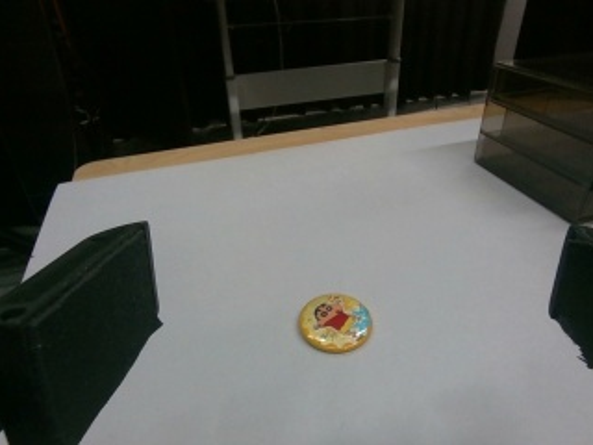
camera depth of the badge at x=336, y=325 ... 23.9 centimeters
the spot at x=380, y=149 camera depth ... 46.5 centimeters
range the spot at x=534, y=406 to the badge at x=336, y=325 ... 11.0 centimeters
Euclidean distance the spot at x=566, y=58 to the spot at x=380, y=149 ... 19.9 centimeters
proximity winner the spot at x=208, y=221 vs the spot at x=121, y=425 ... the spot at x=121, y=425
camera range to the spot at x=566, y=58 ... 37.0 centimeters
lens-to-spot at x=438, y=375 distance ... 21.2 centimeters
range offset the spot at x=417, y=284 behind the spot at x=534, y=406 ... 7.8 centimeters
